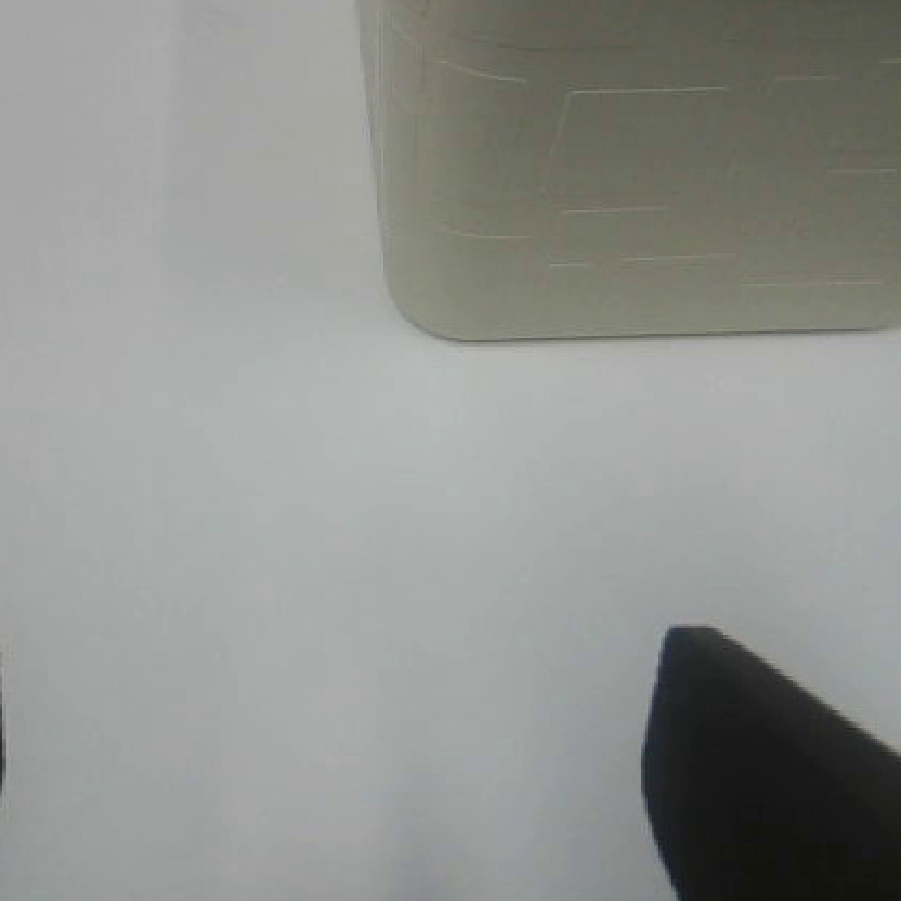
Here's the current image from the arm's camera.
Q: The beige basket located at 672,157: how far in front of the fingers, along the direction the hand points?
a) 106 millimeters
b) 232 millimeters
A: b
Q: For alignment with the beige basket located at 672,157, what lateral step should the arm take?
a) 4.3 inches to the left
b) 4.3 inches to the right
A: b
